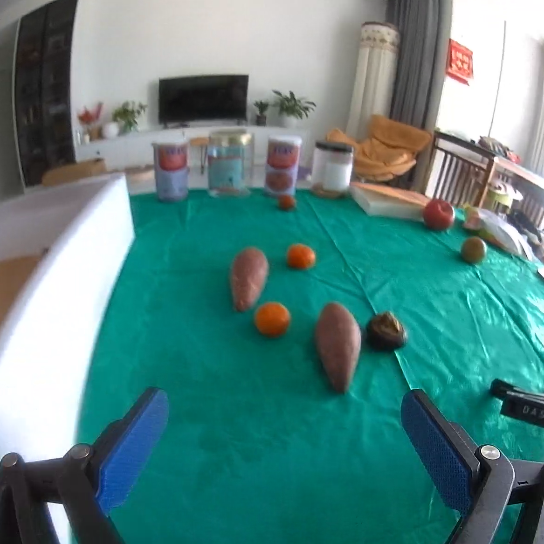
**Which of the orange near (272, 318) or the red apple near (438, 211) would come nearer the other if slid leftward in the camera's view?**
The red apple

**If a second camera were placed far out along the first camera's view direction, facing back at it, which object would it see as closer, the red apple or the sweet potato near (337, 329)?**
The red apple

**Suppose the shrivelled dark fruit near (386, 333) moved straight down the image without any sideways drift. Would it end up in the left half of the frame?**
No

**If this photo were mirrored left to right, would the red apple end up on the right half?**
No

**Which way would a fan aimed from the orange near (272, 318) at the shrivelled dark fruit near (386, 333) push the air, right or left as seen by the camera?**
Right

**A curtain is lowered over the photo from its top edge. Which of the sweet potato or the red apple gets covered first?**
The red apple

